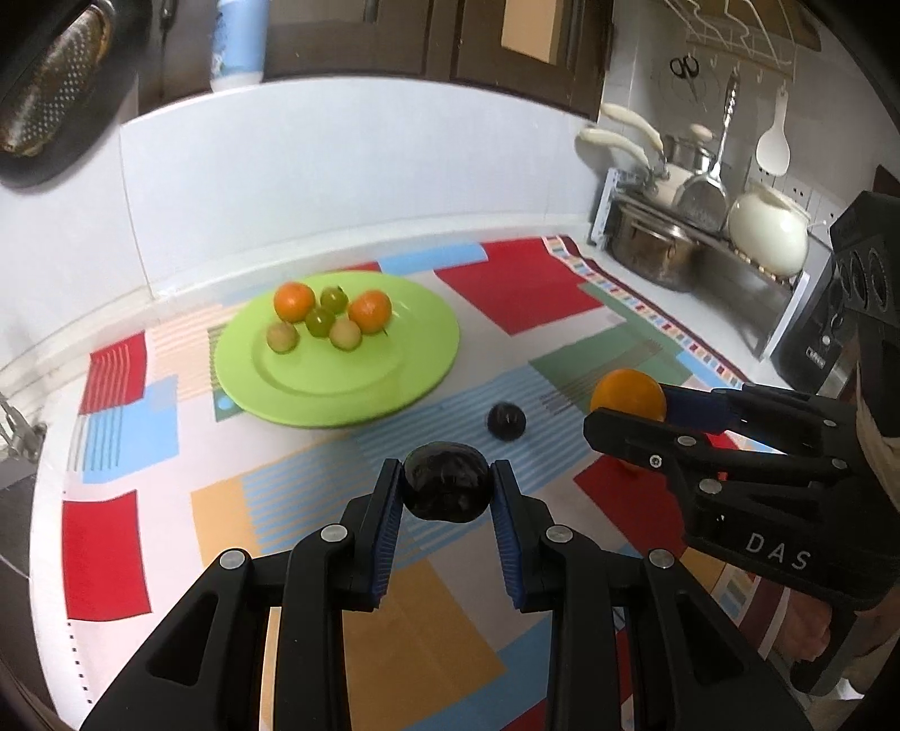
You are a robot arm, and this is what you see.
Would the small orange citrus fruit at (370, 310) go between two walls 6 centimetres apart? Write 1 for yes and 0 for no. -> 1
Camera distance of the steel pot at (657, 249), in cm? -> 46.6 centimetres
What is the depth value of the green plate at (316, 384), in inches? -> 10.1 inches
